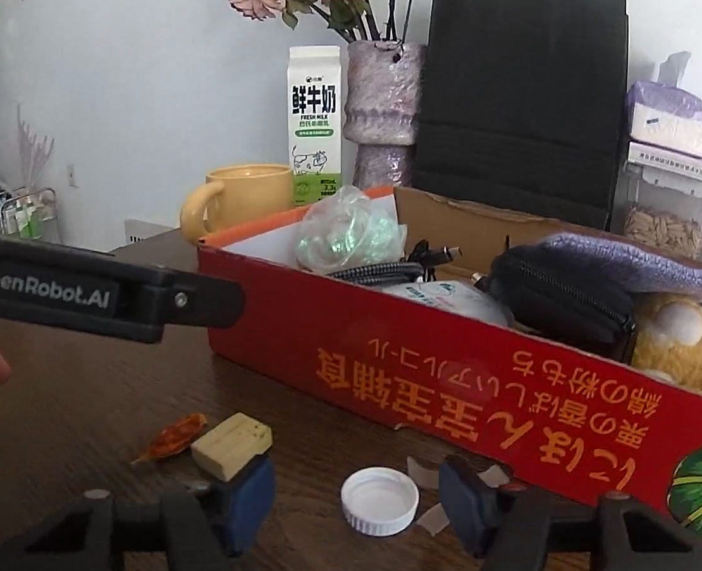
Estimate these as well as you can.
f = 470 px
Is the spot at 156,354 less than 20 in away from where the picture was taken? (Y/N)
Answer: Y
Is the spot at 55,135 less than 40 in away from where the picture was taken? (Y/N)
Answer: N
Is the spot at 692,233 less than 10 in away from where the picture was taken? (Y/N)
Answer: N
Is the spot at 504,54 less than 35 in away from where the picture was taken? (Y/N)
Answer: Y
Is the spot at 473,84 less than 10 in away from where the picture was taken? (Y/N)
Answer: N
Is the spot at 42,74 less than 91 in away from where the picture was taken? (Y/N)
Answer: Y
